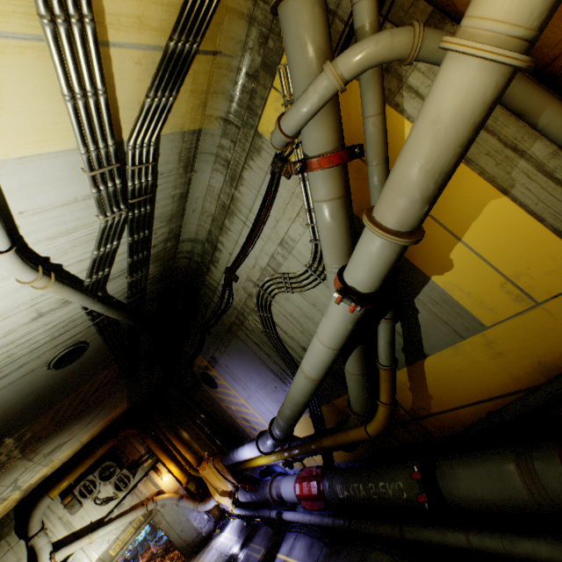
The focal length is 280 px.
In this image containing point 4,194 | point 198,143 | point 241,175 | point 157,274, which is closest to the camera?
point 4,194

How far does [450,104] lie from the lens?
2057 millimetres

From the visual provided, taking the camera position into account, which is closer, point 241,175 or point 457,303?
point 457,303

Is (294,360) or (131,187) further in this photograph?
(294,360)

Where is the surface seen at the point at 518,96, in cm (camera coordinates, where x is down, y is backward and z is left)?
(-164, -250, -211)

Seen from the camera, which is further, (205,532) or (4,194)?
(205,532)

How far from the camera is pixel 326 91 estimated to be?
2789mm

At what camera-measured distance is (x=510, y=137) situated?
2852 millimetres

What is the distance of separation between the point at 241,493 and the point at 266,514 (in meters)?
3.05

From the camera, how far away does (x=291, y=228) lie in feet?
16.4

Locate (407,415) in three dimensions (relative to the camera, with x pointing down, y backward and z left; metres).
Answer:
(2.71, -5.65, -2.55)

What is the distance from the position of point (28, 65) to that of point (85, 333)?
5.33 m

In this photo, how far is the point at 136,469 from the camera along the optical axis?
1391cm

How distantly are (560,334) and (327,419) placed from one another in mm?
5462

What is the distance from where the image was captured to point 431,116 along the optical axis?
2174mm

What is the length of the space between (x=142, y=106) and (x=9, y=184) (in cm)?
168

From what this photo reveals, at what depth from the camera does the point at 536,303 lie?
11.3 feet

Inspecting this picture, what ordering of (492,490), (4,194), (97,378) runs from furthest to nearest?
(97,378), (492,490), (4,194)

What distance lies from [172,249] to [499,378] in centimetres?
661

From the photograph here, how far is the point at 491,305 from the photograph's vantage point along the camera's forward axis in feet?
12.3

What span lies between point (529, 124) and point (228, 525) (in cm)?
1600

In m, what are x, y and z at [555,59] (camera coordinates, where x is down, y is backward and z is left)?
(-1.84, -2.34, -2.28)

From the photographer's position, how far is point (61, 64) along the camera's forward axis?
2.46m
